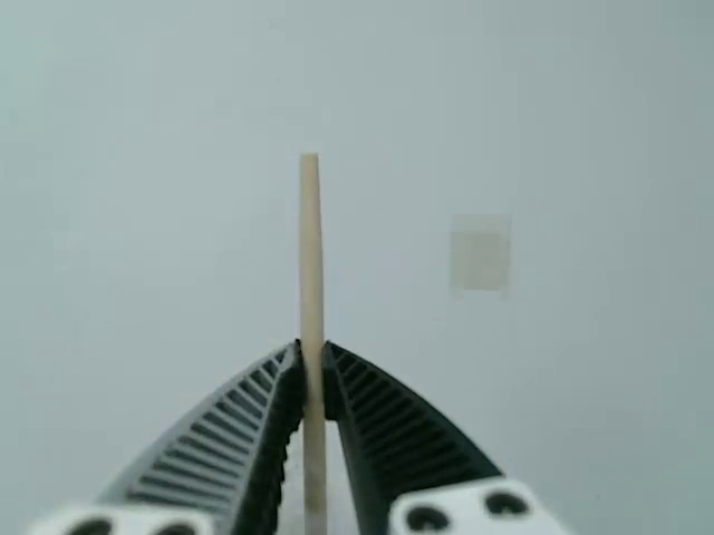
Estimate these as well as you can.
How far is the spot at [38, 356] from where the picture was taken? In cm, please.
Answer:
37.7 cm.
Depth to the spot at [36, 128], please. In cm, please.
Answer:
38.7 cm.
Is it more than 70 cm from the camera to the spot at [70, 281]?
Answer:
No.
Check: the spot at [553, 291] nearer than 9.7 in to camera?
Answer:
No.
